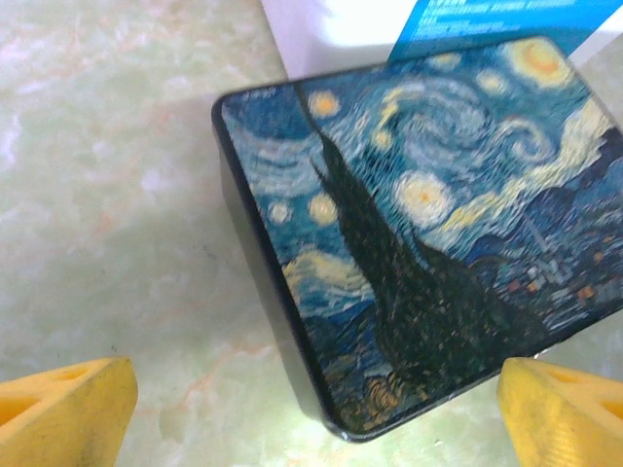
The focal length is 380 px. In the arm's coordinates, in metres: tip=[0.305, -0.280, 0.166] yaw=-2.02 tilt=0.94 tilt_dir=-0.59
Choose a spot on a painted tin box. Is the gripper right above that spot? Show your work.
Painted tin box: at (426, 204)
Going straight down, the gripper lands at: (268, 382)
Gap right in the image ~ 0.070 m
Gap up in the image ~ 0.083 m
Image right, in the arm's axes = (cos(yaw), sin(yaw)) = (cos(-2.02), sin(-2.02)) = (-0.434, -0.901)
Image up, in the arm's axes = (-sin(yaw), cos(yaw)) = (0.901, -0.434)
Move = gap right * image right + gap up * image up = 0.070 * (-0.434, -0.901) + 0.083 * (0.901, -0.434) = (0.044, -0.099) m
Goal = tip + move = (0.305, -0.280) + (0.044, -0.099) = (0.349, -0.379) m
Distance to move = sqrt(0.044**2 + (-0.099)**2) = 0.108 m
Lined up (within 0.02 m)? 0.108 >= 0.02, so no
